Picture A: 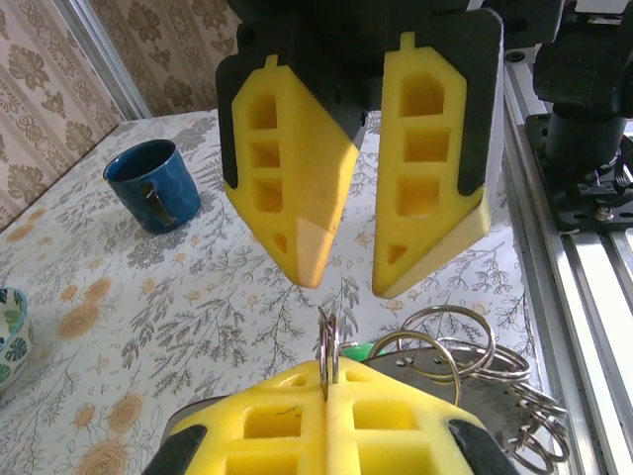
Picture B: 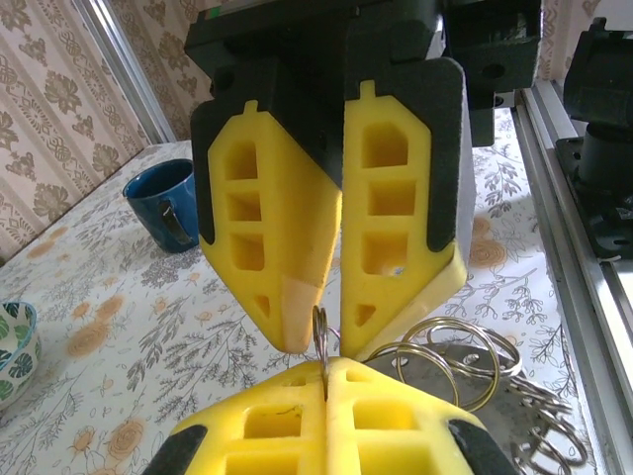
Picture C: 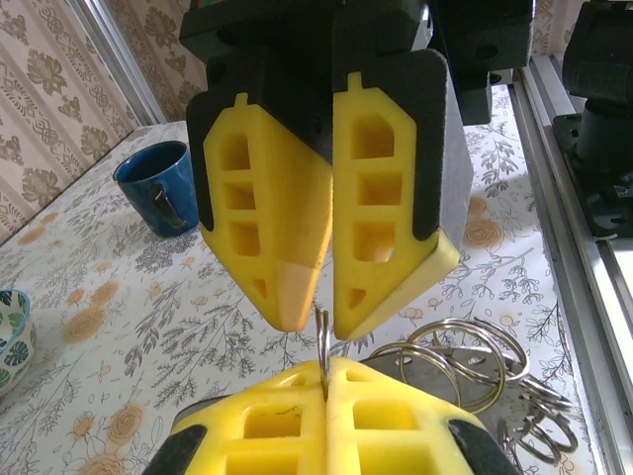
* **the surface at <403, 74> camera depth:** 3 in.
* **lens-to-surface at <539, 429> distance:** 9 in.
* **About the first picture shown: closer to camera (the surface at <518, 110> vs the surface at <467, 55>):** The surface at <467, 55>.
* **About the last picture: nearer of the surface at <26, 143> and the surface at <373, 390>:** The surface at <373, 390>.
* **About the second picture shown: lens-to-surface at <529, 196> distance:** 16 in.
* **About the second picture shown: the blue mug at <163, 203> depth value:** 16 in.
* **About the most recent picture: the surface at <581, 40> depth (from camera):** 12 in.
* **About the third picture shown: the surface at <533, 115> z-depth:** 19 in.
